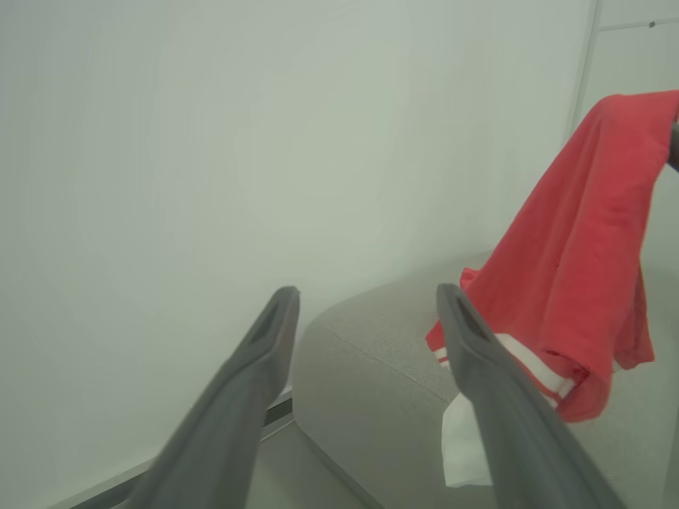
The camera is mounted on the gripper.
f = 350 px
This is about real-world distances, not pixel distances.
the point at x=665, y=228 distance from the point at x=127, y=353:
166.7 centimetres
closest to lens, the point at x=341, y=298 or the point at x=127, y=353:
The point at x=127, y=353
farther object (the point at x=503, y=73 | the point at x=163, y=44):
The point at x=503, y=73
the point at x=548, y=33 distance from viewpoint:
107.4 centimetres
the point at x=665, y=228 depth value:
113.0 centimetres
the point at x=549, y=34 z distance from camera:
108.2 centimetres
